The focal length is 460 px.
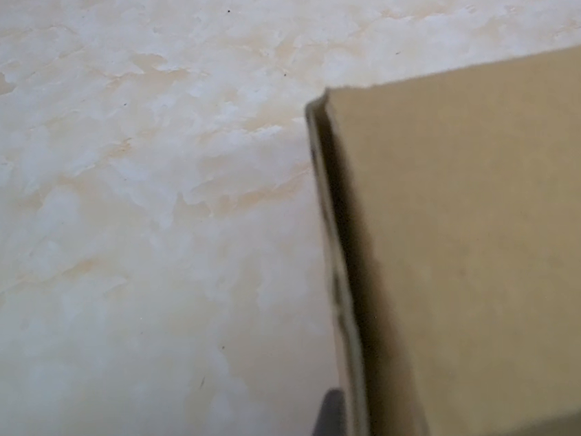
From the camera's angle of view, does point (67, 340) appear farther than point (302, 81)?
No

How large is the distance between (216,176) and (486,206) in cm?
23.6

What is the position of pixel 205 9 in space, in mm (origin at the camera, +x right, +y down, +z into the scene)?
(-65, -153, 356)

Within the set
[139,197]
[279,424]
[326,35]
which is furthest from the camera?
[326,35]

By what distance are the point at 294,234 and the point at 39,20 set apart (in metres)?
0.279

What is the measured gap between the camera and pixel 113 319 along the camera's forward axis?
0.842ft

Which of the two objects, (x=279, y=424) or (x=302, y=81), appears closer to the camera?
(x=279, y=424)

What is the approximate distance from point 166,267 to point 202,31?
0.573ft

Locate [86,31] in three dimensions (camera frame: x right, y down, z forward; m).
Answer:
(-0.154, -0.136, 0.365)

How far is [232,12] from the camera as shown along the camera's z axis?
0.350 meters

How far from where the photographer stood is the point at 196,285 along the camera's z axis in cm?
25.7

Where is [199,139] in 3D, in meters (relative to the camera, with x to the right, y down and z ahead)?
(-0.055, -0.047, 0.299)

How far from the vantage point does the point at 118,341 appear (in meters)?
0.251

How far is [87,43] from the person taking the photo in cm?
35.8

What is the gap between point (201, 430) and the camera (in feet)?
0.740

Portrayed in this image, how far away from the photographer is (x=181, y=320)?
0.820ft

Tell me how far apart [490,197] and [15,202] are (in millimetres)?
305

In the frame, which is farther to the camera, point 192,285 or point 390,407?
point 192,285

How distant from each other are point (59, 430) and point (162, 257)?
8.2 centimetres

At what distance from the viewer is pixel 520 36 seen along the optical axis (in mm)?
293

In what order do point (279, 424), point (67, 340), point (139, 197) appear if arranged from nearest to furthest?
point (279, 424)
point (67, 340)
point (139, 197)

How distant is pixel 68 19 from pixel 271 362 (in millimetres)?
301

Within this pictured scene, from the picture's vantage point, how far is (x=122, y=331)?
9.98 inches
